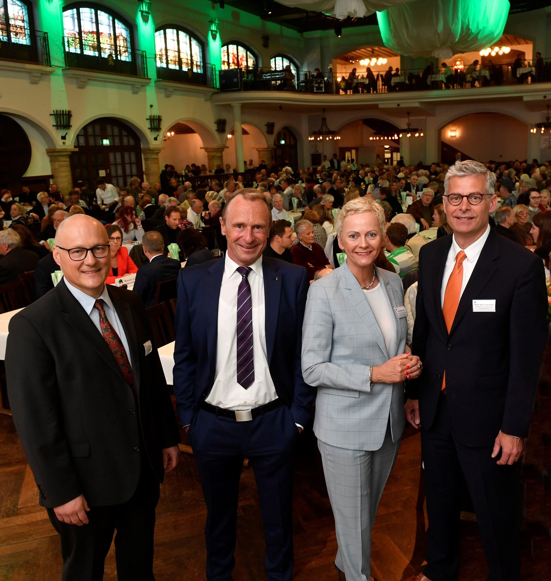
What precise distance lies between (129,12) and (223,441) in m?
16.8

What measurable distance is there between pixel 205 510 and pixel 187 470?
0.47 metres

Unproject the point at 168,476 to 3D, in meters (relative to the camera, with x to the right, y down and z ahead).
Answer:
(-0.64, 1.11, 3.28)

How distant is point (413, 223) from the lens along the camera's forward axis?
5.52 meters

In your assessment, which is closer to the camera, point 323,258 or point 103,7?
point 323,258

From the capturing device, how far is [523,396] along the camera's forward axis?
1.85m

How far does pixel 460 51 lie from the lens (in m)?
7.71

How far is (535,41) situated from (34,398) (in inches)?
988

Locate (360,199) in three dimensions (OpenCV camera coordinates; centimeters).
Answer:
(31, -33, 200)

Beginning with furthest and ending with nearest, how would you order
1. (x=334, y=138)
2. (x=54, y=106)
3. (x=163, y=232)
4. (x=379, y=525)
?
(x=334, y=138) > (x=54, y=106) > (x=163, y=232) > (x=379, y=525)

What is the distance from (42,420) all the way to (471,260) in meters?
1.54

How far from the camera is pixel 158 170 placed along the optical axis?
17688 mm

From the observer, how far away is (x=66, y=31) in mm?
14523

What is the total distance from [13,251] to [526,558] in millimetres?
4739

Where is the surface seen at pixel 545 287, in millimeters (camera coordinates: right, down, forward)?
(950, -10, 1926)

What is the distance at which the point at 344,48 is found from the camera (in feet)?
80.2

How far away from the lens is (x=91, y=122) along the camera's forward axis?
51.9 ft

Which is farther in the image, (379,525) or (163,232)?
(163,232)

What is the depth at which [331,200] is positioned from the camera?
8.36 metres

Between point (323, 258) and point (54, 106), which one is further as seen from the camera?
point (54, 106)

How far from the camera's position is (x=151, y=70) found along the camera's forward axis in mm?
16766

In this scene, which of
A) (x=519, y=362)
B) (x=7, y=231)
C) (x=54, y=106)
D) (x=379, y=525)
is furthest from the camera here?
(x=54, y=106)

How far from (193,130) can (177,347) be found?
2169cm
